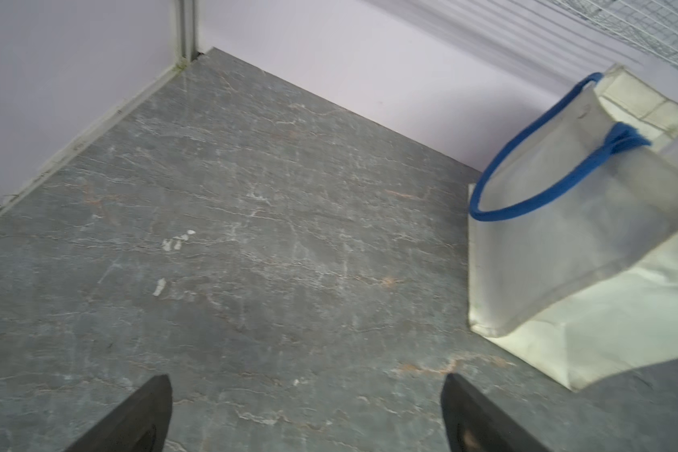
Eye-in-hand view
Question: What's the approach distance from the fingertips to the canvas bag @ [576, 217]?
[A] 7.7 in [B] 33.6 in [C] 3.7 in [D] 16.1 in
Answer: [A] 7.7 in

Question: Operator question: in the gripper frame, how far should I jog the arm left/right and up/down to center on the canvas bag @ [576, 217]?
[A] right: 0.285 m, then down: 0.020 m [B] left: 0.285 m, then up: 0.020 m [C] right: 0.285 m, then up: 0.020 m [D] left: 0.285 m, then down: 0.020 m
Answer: [A] right: 0.285 m, then down: 0.020 m

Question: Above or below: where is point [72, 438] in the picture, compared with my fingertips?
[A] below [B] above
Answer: [A] below

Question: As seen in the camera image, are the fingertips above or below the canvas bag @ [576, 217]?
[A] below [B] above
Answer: [A] below

